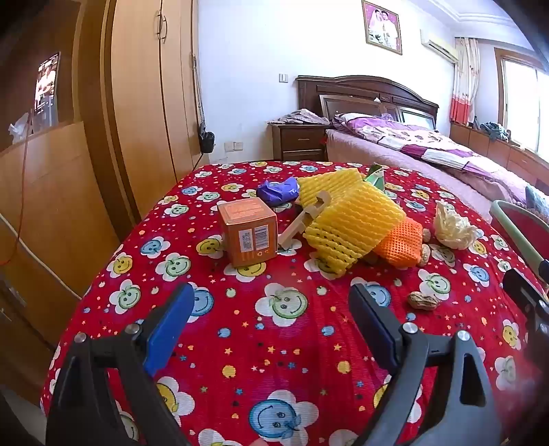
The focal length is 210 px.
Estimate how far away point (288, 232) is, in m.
0.208
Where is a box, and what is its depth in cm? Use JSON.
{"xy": [248, 222], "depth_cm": 16.8}
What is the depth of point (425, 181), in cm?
36.4
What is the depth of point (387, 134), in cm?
133.6
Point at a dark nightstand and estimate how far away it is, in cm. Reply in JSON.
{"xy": [294, 143], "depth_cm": 165.1}
